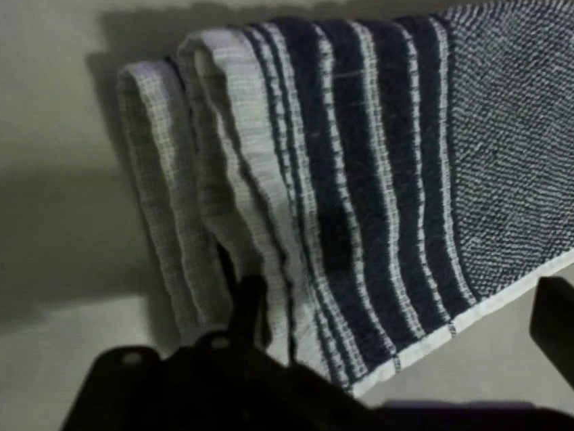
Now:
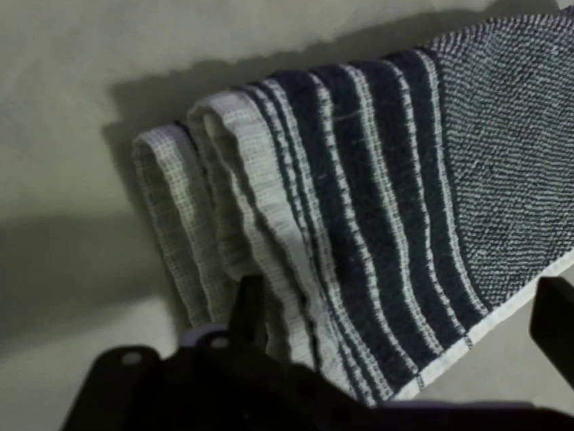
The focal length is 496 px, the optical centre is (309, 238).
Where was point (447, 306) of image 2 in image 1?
[434, 290]
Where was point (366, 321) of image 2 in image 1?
[346, 293]
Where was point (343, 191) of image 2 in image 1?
[336, 154]
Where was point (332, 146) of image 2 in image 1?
[329, 104]
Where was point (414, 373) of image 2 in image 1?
[392, 354]
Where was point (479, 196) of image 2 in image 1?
[479, 181]
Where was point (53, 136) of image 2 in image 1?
[33, 58]
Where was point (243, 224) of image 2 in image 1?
[226, 170]
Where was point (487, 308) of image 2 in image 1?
[476, 298]
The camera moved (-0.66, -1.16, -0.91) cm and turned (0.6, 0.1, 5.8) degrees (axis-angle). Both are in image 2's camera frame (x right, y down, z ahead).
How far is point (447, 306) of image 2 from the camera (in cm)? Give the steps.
Same point in image 1: (434, 290)
Lens distortion: small
Corrected for the turn = (434, 290) rotated by (-0.6, -0.1, -5.8) degrees = (438, 282)
Parallax in y = 282 - 306 = -24 px
Pixels from centre = 282 - 238 = 44 px
Depth = (focal length * move down - pixels from centre * move ahead) / parallax = (496 * (-1.16) - 44 * (-0.91)) / (-24) = (-575.36 - (-40.04)) / (-24) = -535.32 / (-24) = 22.3 cm
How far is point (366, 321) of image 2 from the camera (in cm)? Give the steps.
Same point in image 1: (346, 293)
Lens distortion: small
Corrected for the turn = (346, 293) rotated by (-0.6, -0.1, -5.8) degrees = (351, 294)
Parallax in y = 294 - 321 = -27 px
Pixels from centre = 294 - 238 = 56 px
Depth = (focal length * move down - pixels from centre * move ahead) / parallax = (496 * (-1.16) - 56 * (-0.91)) / (-27) = (-575.36 - (-50.96)) / (-27) = -524.4 / (-27) = 19.4 cm
